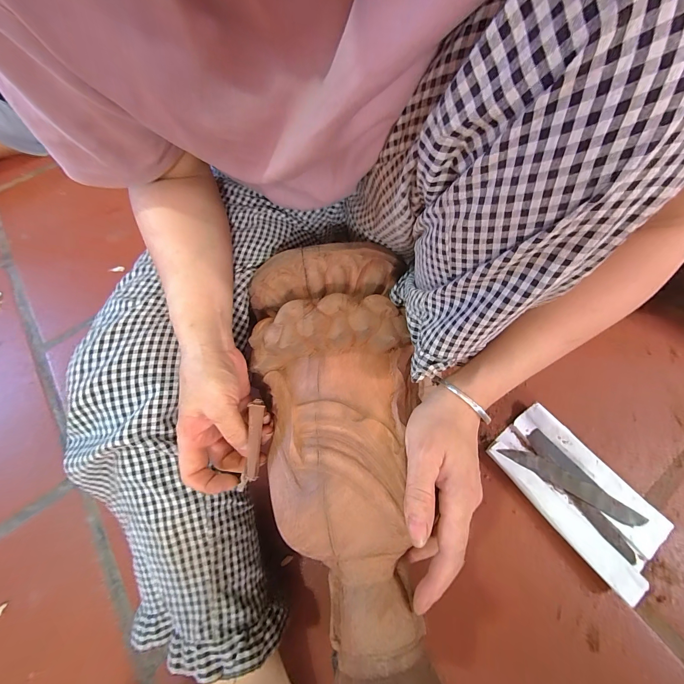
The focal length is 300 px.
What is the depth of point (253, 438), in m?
0.260
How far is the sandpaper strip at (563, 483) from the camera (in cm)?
40.4
